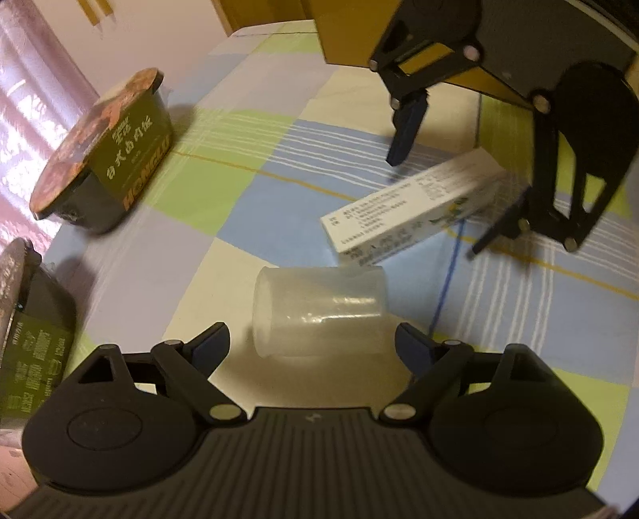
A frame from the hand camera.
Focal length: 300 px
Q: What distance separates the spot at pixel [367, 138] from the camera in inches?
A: The estimated depth of the spot at pixel [367, 138] from the camera is 9.6 inches.
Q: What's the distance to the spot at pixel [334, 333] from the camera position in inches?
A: In this image, the depth of the spot at pixel [334, 333] is roughly 6.0 inches.
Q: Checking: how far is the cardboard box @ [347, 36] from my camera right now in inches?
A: The cardboard box @ [347, 36] is at a depth of 10.5 inches.
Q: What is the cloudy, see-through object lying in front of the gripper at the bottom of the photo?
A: It is a translucent plastic cup or cylindrical container.
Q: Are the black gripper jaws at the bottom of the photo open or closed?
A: Open
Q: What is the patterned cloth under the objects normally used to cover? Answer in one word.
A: Table
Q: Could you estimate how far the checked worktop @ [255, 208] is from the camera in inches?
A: The camera depth at the checked worktop @ [255, 208] is 9.2 inches.
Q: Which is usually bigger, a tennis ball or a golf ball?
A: A tennis ball
